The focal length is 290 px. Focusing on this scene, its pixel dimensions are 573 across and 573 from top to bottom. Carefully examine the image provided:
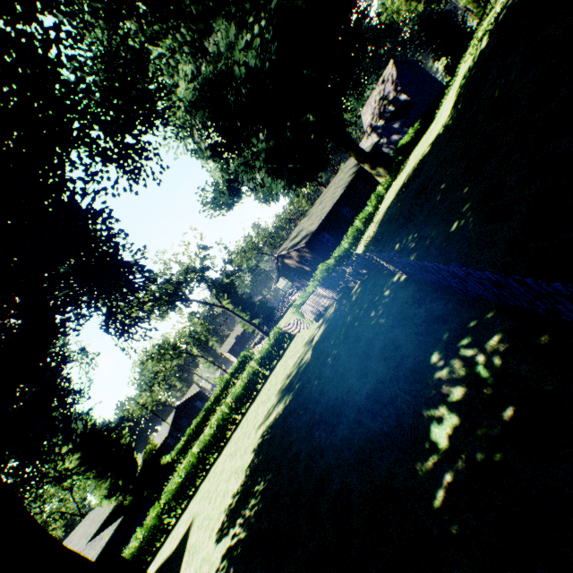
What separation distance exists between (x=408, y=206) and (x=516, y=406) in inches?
401

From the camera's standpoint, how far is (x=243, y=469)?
15352 mm

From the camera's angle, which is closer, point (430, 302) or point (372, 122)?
point (430, 302)

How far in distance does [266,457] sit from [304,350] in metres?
8.00

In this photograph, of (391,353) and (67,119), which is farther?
(67,119)

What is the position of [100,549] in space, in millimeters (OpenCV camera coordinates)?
(-10395, 14704, 16031)

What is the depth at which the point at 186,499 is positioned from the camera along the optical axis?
22516 millimetres

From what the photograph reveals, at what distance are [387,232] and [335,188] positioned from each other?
2635cm

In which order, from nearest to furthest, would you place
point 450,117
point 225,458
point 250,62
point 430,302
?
point 430,302, point 450,117, point 250,62, point 225,458

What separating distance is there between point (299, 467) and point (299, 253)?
86.4 feet

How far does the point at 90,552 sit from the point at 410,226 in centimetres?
2462

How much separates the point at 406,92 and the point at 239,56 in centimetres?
4570

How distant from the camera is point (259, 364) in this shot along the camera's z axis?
87.9 ft

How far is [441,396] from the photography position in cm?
583

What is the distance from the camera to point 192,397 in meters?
69.6

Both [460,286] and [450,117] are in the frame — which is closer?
[460,286]

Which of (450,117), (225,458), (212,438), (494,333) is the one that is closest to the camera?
(494,333)

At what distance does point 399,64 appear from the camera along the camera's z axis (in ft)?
174

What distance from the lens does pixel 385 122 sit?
167 feet

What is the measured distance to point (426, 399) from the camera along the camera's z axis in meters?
6.16

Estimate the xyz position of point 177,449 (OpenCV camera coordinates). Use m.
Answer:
(-16.85, 25.31, 44.38)

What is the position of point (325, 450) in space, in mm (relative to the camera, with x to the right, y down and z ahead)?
(1240, 5233, 9125)

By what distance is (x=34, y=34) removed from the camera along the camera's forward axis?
10.1m
